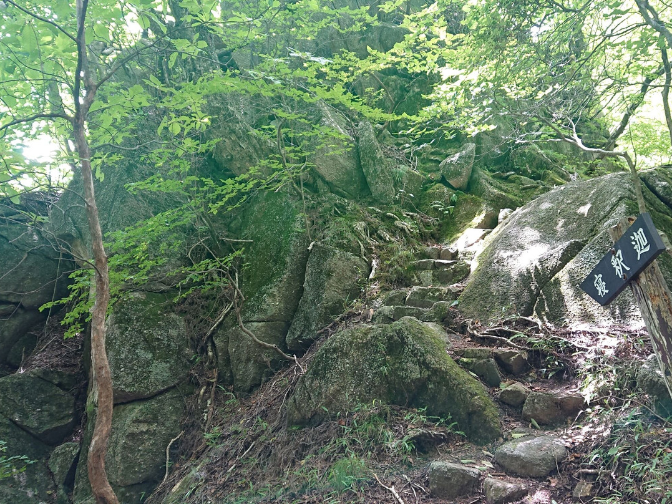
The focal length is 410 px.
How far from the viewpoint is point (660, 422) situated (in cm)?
319

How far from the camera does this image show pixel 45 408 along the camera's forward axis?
263 inches

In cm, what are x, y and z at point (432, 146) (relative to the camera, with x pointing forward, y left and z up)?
(1000, -237, 258)

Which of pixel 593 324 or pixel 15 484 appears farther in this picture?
pixel 15 484

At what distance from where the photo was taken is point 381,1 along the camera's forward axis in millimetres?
11897

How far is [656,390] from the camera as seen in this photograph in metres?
3.30

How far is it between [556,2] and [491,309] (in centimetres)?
373

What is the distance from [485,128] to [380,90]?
4160 mm

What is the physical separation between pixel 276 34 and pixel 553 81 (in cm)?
572

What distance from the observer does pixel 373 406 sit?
4.42 meters

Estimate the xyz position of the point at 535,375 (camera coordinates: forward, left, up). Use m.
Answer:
(4.32, -2.11, -1.31)

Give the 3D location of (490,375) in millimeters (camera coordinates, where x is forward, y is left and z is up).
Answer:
(4390, -1659, -1334)

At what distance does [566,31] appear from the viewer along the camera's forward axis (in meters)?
4.86

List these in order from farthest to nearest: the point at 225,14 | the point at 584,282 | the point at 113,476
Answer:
the point at 225,14 > the point at 113,476 > the point at 584,282

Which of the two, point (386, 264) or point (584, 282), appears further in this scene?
point (386, 264)

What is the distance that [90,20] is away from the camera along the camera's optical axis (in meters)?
3.89

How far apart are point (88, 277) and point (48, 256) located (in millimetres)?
3839

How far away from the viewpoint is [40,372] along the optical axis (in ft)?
22.7

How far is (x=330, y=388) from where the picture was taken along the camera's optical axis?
4.65 m

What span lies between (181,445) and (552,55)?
741 cm

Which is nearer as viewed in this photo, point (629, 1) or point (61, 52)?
point (61, 52)

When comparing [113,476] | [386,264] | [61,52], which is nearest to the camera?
[61,52]

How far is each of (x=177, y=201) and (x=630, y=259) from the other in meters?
7.98
